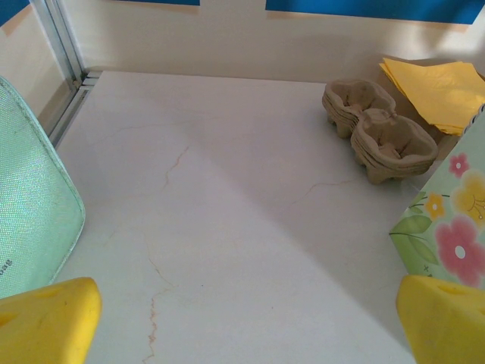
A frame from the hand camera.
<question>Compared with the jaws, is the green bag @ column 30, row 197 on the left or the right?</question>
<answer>Left</answer>
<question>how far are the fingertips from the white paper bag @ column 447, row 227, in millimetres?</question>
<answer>Around 294 mm</answer>
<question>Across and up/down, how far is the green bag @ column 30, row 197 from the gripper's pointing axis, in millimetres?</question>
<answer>Left by 193 mm and down by 55 mm</answer>
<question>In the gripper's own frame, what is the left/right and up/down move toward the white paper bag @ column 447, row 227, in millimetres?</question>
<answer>Right by 206 mm and down by 101 mm</answer>
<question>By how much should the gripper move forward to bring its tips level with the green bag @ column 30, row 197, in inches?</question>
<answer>Around 6.3 in</answer>
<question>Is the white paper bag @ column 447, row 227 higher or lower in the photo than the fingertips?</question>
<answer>Higher</answer>
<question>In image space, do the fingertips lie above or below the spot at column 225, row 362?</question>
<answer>Above</answer>
